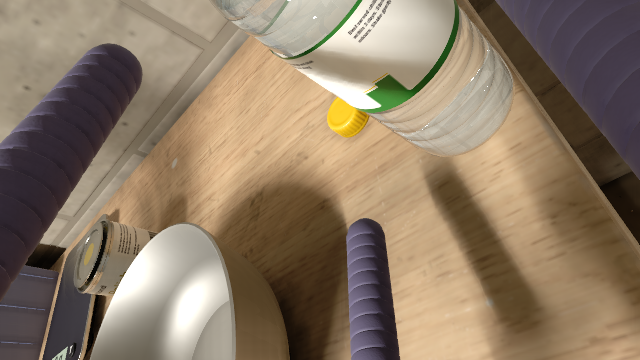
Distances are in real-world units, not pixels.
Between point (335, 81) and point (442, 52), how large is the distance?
1.72 inches

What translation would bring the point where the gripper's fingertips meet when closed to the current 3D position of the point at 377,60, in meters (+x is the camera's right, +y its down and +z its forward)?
(0.020, -0.018, 0.011)

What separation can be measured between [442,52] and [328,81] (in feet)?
0.153

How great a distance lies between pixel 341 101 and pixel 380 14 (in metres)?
0.147

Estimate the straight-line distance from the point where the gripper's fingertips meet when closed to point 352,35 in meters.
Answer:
0.026

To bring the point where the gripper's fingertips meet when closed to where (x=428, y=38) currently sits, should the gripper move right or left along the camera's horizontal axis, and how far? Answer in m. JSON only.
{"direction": "right", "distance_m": 0.040}

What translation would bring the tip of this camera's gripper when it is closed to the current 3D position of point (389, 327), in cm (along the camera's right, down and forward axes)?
(2.3, 7.8, 0.1)

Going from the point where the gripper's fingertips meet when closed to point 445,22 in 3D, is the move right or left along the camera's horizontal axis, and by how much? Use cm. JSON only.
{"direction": "right", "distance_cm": 4.7}

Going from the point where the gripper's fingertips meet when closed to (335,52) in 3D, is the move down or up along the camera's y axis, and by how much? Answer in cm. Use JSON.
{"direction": "up", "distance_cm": 1.9}

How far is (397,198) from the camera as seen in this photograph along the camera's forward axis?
236 millimetres

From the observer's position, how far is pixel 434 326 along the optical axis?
194 millimetres

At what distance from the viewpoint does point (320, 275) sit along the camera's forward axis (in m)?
0.261

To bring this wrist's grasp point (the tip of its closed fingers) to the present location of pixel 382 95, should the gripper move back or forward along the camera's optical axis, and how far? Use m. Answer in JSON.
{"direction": "forward", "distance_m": 0.027}

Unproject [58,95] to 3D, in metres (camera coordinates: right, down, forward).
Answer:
(-0.064, -0.021, 0.097)

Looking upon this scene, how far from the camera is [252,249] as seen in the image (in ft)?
1.071

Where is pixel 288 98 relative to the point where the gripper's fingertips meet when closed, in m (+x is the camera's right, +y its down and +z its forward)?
(-0.030, -0.047, 0.225)

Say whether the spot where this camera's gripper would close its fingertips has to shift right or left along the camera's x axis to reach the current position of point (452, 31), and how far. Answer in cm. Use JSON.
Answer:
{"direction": "right", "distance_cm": 5.1}

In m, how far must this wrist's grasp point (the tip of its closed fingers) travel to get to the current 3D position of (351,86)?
0.029

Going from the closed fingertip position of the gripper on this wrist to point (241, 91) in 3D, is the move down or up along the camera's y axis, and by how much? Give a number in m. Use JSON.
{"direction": "up", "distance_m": 0.071}

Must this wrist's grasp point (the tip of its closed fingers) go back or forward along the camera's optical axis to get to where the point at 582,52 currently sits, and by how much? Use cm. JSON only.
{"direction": "back", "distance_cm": 8.1}
